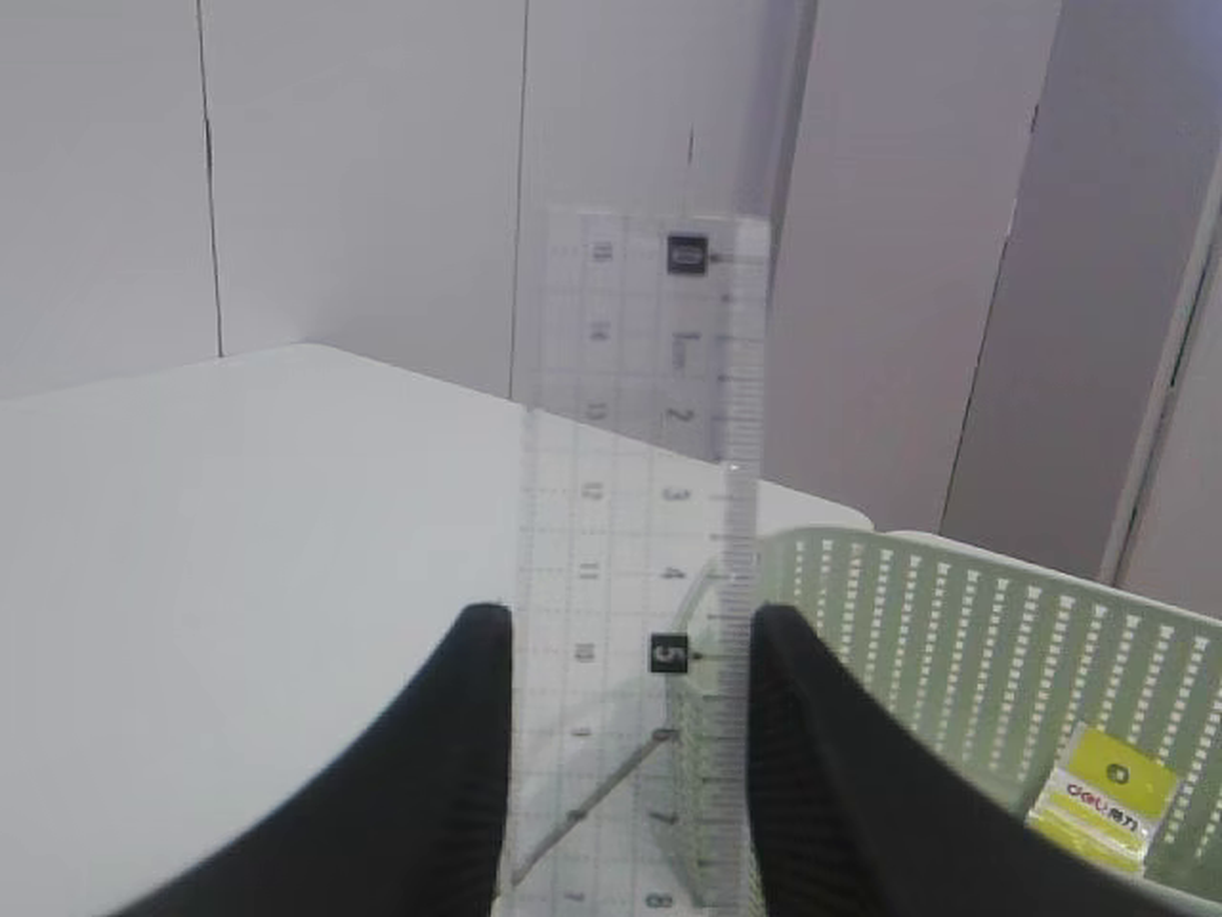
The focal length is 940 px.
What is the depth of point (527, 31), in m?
1.06
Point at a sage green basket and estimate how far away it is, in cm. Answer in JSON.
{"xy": [986, 650], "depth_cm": 37.9}
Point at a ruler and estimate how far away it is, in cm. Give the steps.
Location: (642, 438)
Endpoints: (519, 563), (752, 571)
Size in pixels = sqrt((752 - 519)^2 + (571 - 563)^2) = 233 px
Physical size ≈ 2.9 cm
Depth = focal length * physical size / size in pixels = 940 * 2.9 / 233 = 11.7 cm
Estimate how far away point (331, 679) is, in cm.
42.1
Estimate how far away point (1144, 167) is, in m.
1.46
